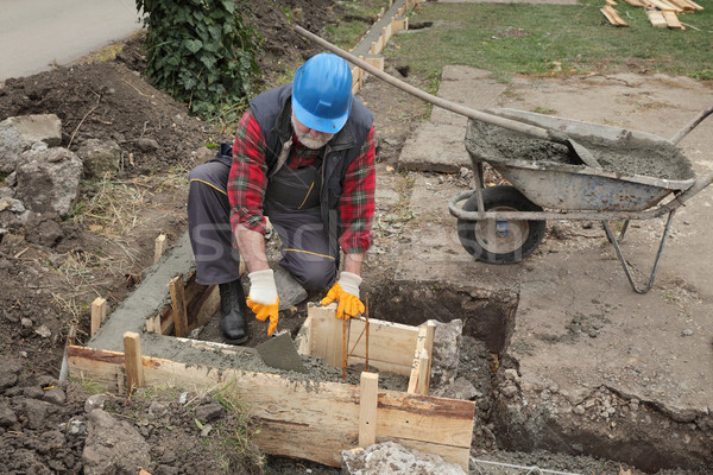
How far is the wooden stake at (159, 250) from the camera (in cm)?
382.6
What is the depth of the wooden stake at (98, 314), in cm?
317.8
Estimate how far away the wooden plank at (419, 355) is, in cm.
285.2
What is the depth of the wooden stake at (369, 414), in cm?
254.7
